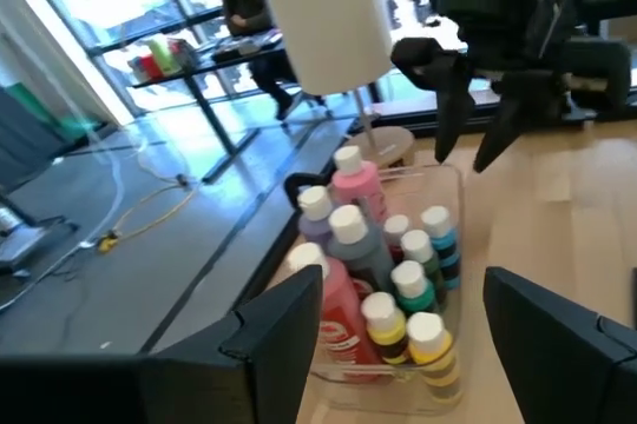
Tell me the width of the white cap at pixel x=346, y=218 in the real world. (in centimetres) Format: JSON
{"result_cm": 2.8}
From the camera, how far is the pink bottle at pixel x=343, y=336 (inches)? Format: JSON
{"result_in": 12.9}
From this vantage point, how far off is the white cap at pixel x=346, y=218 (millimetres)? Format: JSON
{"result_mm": 322}
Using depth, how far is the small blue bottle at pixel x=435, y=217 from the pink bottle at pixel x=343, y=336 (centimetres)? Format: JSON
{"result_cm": 14.7}
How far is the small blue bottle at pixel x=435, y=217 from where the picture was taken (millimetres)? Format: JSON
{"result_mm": 385}
